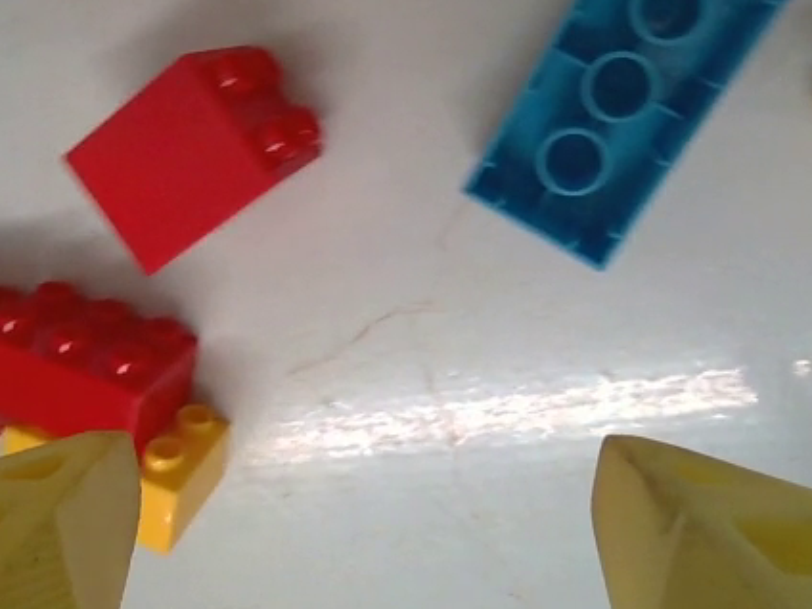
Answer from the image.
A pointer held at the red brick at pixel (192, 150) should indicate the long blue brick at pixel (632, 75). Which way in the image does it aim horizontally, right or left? right
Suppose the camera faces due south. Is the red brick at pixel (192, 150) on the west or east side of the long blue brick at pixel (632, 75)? east
